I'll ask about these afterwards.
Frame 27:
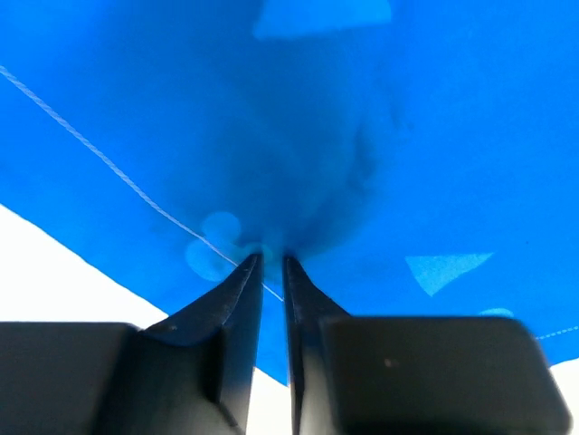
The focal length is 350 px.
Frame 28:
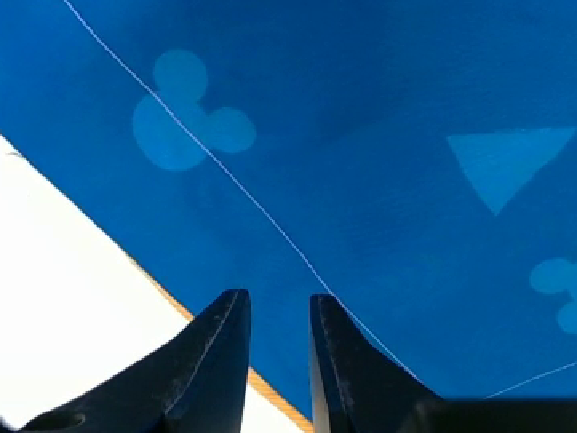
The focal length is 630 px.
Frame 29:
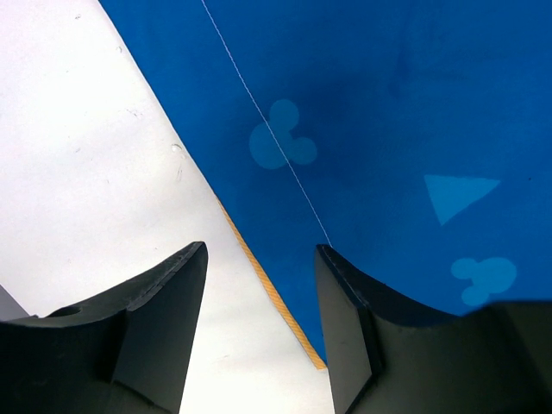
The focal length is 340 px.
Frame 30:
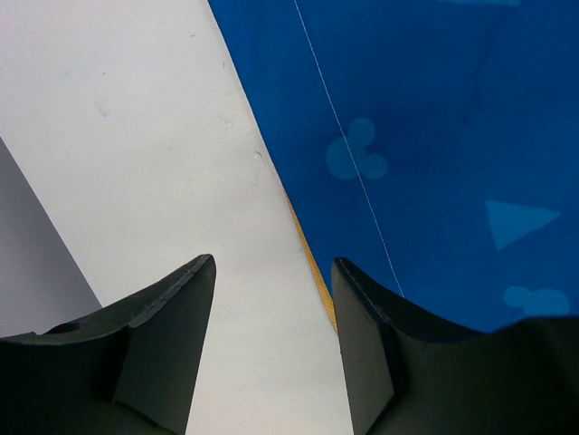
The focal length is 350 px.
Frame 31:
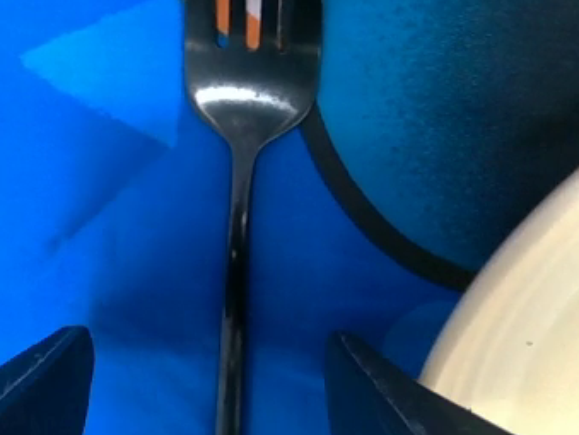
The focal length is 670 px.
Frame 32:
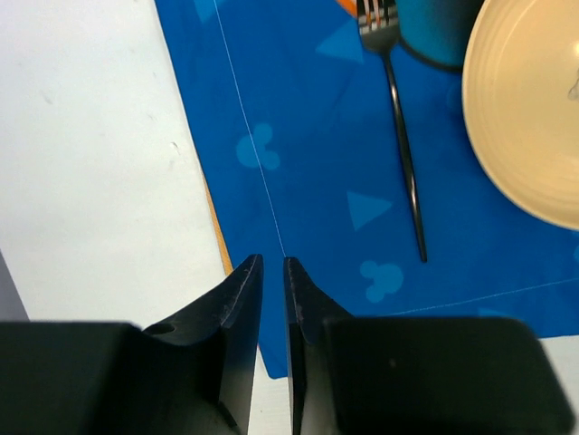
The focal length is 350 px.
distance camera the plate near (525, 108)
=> Roughly 0.235 metres from the viewpoint.
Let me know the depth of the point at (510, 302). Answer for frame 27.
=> The depth is 0.171 metres.
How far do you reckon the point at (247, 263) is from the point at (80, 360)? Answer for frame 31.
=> Around 0.042 metres, point to point.
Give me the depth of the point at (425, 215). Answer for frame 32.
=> 0.265 metres from the camera.
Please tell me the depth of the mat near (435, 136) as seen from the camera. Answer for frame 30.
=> Roughly 0.184 metres from the viewpoint.
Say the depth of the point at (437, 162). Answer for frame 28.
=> Looks like 0.182 metres.
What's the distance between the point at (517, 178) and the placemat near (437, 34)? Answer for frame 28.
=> Roughly 0.051 metres in a straight line.
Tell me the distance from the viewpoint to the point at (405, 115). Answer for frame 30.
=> Somewhere near 0.184 metres.
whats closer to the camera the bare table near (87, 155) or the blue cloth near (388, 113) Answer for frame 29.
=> The blue cloth is closer.
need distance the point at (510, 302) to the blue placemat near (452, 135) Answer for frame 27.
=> 0.106 metres or so.
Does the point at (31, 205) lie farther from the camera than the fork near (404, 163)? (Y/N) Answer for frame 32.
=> Y
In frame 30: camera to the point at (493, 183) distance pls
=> The depth is 0.185 metres.
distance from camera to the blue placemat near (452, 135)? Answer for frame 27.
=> Approximately 0.111 metres.
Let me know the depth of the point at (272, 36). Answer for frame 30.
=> Its depth is about 0.186 metres.
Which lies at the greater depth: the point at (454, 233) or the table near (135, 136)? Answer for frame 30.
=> The table near (135, 136), by depth.
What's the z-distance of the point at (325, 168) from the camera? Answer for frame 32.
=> The point at (325, 168) sits about 0.266 metres away.
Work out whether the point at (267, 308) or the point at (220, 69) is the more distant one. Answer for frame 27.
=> The point at (267, 308) lies farther out.
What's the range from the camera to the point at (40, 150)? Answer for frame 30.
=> The point at (40, 150) sits about 0.263 metres away.
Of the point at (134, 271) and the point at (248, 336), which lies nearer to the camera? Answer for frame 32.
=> The point at (248, 336) is closer.
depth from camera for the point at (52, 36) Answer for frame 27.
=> The camera is 0.089 metres from the point at (52, 36).
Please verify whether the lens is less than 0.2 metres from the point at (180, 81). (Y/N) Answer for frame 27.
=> Y
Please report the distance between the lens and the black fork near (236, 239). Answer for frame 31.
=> Somewhere near 0.142 metres.
